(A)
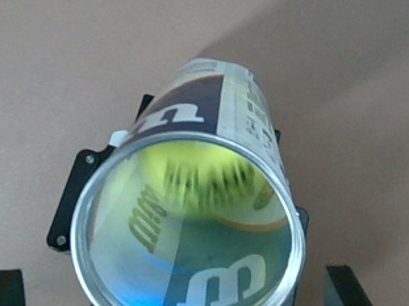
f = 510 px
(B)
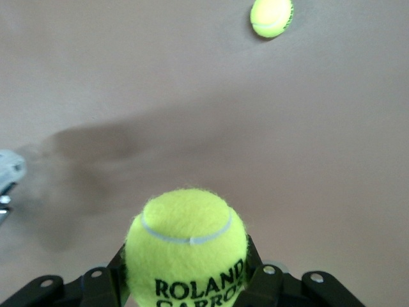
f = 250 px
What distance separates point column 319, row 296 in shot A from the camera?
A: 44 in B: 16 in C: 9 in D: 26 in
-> B
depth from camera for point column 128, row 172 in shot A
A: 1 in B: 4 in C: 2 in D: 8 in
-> D
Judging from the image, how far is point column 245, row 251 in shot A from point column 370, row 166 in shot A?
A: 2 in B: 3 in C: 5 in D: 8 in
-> D
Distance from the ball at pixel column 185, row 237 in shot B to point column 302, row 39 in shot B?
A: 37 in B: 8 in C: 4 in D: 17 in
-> D
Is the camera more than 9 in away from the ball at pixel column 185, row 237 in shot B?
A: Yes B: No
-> B
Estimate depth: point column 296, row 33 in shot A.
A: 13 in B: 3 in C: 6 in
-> A
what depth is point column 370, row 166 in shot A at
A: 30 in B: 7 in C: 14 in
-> C
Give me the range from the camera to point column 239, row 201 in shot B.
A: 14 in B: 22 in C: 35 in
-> B
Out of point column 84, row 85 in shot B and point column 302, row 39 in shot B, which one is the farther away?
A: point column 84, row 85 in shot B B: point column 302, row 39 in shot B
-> A
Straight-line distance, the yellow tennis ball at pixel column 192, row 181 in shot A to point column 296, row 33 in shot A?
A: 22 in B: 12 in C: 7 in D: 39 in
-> C
